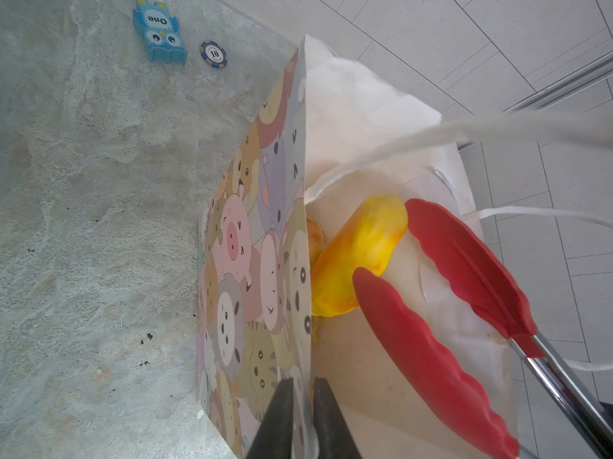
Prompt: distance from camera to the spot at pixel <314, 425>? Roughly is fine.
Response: 77 mm

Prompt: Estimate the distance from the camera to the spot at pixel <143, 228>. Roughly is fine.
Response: 298 mm

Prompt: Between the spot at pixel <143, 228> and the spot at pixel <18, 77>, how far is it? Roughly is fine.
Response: 180 mm

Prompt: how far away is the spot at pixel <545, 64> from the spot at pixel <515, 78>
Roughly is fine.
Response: 55 mm

